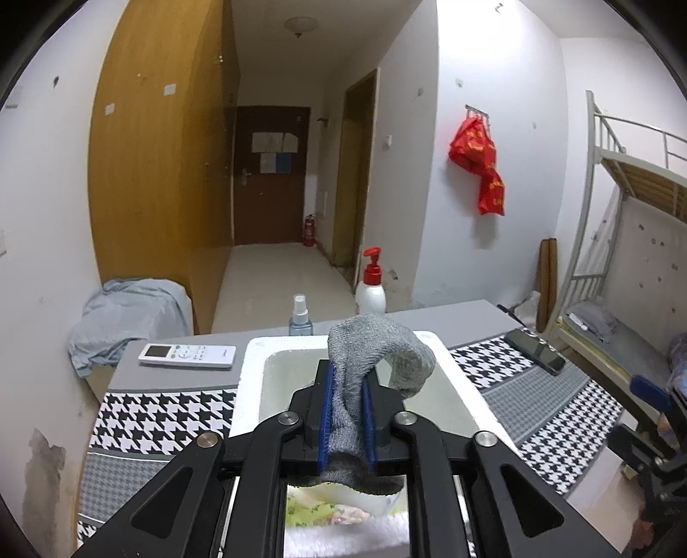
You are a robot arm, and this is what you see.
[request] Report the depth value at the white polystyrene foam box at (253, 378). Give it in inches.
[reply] Roughly 7.0 inches from the viewpoint.
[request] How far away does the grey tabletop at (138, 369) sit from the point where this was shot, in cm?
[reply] That's 35.2 centimeters.
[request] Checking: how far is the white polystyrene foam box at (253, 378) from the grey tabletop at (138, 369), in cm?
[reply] Around 35.6 centimeters, point to point.
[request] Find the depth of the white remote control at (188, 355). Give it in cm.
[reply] Estimated at 38.7 centimeters.
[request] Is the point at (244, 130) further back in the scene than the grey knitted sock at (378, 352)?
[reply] yes
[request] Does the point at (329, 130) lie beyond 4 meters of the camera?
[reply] no
